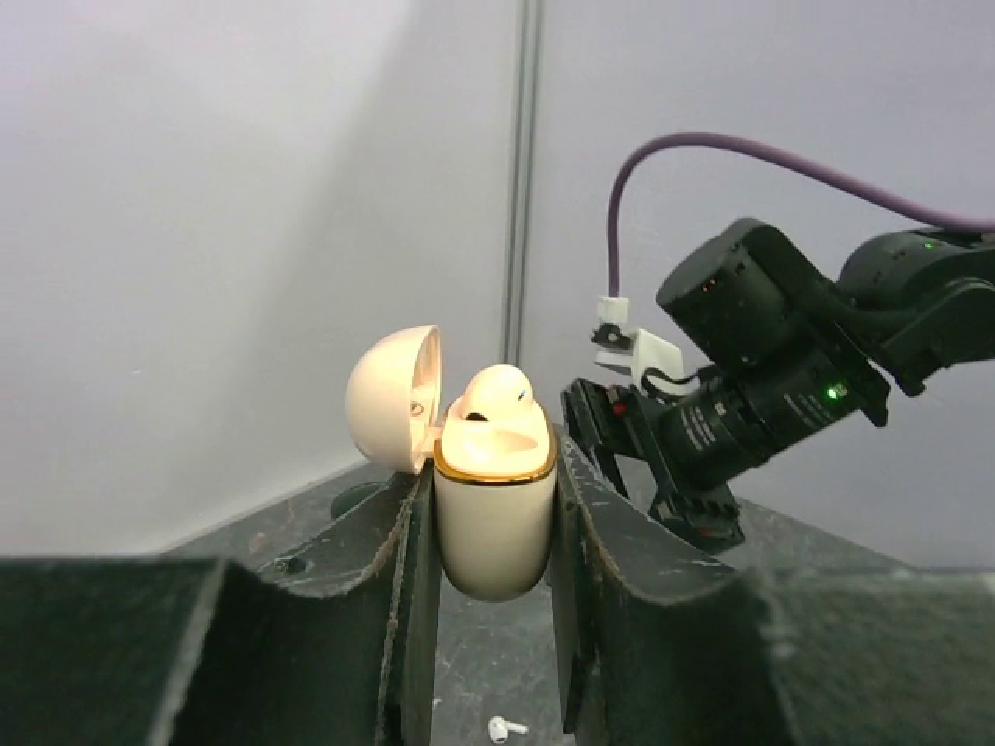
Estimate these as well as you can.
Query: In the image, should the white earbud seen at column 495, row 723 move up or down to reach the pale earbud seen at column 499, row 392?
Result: Up
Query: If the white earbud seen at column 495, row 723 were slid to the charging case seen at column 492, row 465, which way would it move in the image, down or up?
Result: Up
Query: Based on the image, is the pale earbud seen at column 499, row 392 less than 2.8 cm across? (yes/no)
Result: Yes
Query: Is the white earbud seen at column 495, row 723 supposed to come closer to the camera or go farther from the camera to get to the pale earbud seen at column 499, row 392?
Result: Closer
